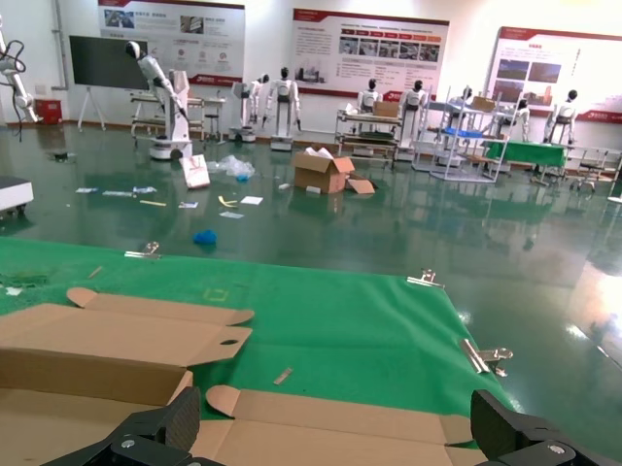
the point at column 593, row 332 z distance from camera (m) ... 2.011
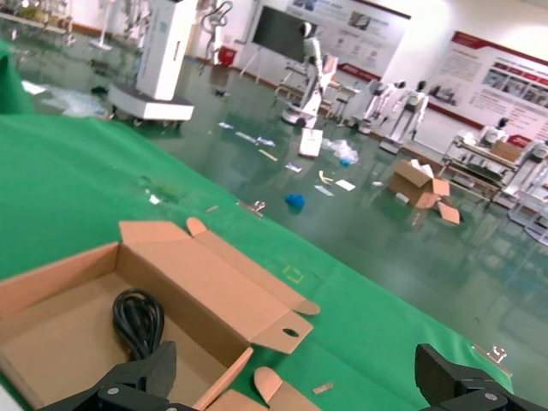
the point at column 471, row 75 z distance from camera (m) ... 5.416
